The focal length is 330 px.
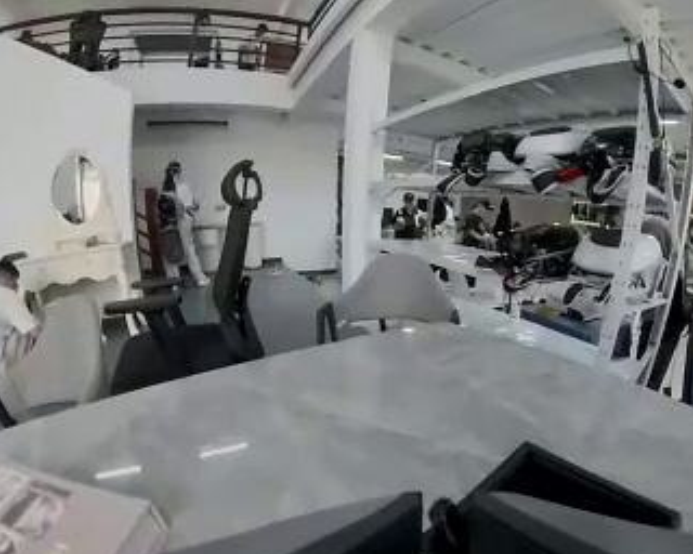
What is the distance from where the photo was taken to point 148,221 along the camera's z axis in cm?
437.7

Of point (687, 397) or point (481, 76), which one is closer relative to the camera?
point (687, 397)

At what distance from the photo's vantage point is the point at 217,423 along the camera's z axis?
0.395 meters

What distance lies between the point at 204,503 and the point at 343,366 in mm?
306

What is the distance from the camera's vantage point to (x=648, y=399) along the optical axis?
33.0 centimetres

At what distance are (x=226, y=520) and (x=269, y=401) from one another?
201 mm

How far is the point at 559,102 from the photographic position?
1.314 metres

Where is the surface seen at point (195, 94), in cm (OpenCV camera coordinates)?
(-210.7, -247.0, 432.7)

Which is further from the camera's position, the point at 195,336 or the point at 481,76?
the point at 481,76

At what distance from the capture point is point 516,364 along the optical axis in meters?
0.490

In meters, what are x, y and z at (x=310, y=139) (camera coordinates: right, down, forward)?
(-0.678, -2.389, 5.815)

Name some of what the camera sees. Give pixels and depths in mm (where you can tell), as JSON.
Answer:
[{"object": "holder", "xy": [596, 487], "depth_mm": 102}, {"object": "thin dark marker", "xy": [442, 520]}]

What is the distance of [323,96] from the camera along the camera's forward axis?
4.291 metres

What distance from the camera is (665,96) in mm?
844

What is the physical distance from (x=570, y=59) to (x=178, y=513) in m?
1.533

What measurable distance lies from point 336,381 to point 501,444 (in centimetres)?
26.1

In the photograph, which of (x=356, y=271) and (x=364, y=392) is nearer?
(x=364, y=392)

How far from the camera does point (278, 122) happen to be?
562.2 cm
